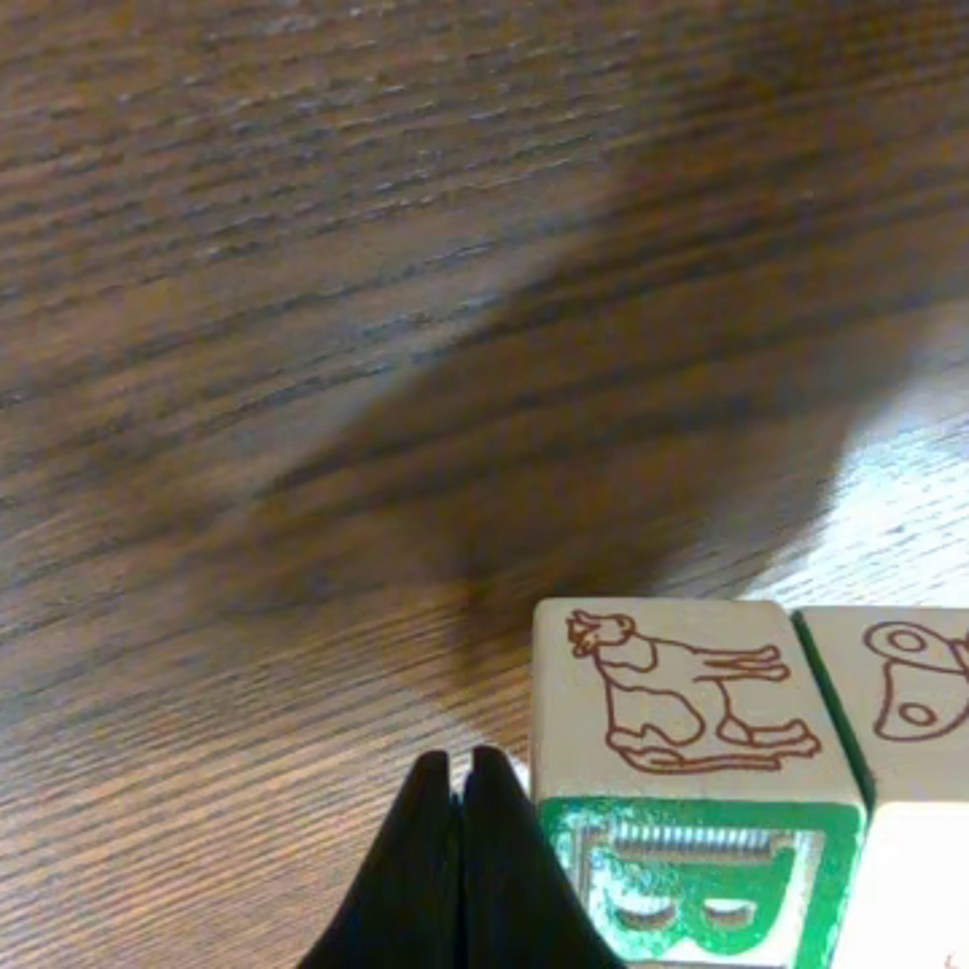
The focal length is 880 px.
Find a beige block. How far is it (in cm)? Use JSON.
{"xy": [679, 711], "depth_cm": 8.7}
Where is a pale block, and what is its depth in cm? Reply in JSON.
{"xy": [698, 798], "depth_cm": 7.9}
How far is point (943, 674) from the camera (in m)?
0.092
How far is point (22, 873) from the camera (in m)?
0.094
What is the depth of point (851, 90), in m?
0.094
